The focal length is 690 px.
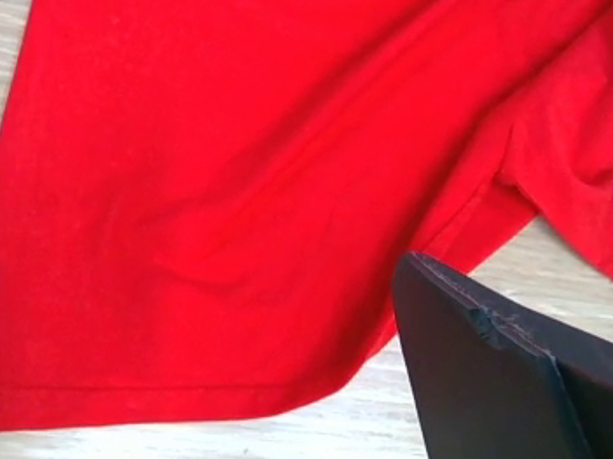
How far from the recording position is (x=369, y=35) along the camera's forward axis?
422 mm

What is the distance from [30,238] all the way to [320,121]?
176 mm

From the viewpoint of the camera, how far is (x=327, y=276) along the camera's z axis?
0.396m

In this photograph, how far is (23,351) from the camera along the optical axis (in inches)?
13.11

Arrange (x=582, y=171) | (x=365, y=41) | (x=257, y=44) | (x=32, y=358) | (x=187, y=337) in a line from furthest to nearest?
(x=582, y=171) → (x=365, y=41) → (x=257, y=44) → (x=187, y=337) → (x=32, y=358)

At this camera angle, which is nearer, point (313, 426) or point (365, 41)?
point (313, 426)

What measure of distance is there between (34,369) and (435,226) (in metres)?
0.242

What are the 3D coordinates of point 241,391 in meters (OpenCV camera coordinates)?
(-0.035, 0.087, 0.373)

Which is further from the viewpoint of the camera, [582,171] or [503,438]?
[582,171]

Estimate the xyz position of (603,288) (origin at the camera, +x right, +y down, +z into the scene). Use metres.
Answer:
(0.186, 0.037, 0.463)

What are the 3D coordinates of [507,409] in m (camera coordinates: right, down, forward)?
(0.028, 0.026, 0.104)

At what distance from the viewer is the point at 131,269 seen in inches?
14.02

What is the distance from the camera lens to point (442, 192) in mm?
427

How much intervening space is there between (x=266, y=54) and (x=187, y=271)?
0.134m

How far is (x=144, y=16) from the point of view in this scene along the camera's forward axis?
37.2 centimetres

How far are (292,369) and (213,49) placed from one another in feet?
0.606

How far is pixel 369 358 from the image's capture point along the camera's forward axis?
400 millimetres

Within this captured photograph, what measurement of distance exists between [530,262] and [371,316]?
0.371 ft

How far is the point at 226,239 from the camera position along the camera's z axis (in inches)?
14.82

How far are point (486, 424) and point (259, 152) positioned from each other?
0.956 feet

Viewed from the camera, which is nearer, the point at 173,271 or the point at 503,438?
the point at 503,438

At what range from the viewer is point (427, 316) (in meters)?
0.136

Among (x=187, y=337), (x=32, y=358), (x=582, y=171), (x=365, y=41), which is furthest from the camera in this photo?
(x=582, y=171)
